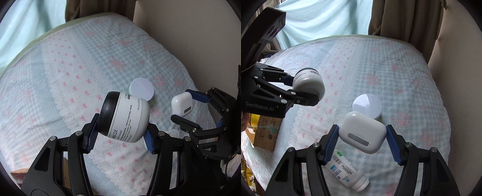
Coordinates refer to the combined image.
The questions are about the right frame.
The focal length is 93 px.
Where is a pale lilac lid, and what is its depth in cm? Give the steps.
Pixel: (367, 106)
Edge pixels: (354, 99), (381, 110)
Apparent span = sqrt((381 - 354)^2 + (110 - 99)^2) = 29 px
Actual span: about 6.8 cm
Distance from the camera = focal length * actual span / apparent span = 93 * 6.8 / 29 = 21.8 cm
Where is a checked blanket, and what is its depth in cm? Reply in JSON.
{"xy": [406, 75], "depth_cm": 30.4}
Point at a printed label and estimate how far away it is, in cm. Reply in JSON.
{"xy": [347, 170], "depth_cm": 14.3}
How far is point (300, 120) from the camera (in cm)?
23.8
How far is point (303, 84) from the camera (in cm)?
10.7
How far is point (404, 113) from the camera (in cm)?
23.2
